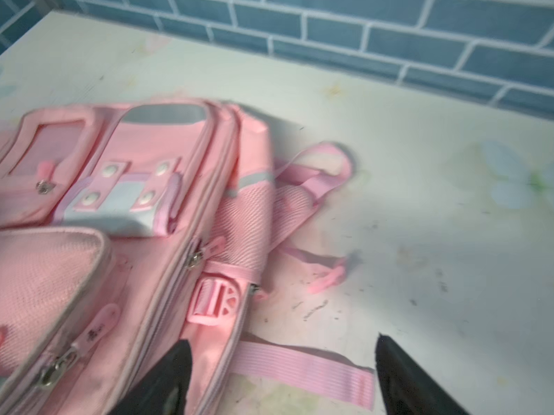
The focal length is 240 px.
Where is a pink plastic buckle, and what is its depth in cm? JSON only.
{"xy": [216, 296], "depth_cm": 18.6}
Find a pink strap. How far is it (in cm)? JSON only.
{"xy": [342, 382], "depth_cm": 20.7}
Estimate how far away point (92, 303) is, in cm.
14.8
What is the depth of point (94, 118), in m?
0.27
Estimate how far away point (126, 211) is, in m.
0.19
